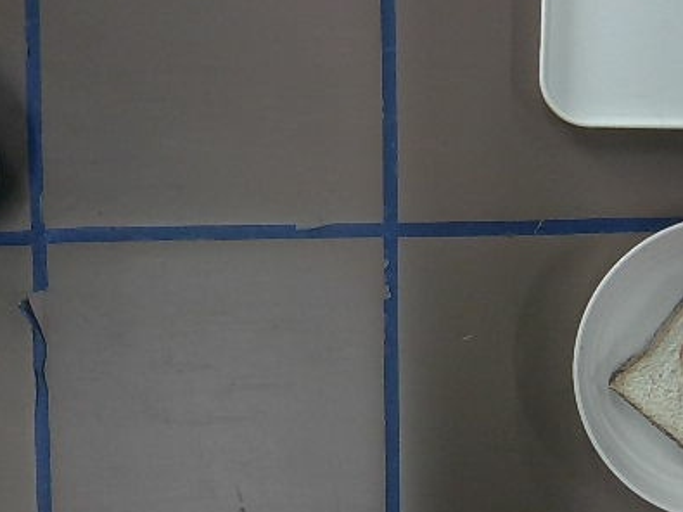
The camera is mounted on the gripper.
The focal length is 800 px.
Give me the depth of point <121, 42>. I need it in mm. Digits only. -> 550
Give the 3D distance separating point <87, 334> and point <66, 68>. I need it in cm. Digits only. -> 18
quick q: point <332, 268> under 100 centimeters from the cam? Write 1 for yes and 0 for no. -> 1
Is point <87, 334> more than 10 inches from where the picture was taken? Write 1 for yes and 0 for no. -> 1
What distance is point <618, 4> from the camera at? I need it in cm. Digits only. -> 54
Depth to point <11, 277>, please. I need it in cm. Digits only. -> 55
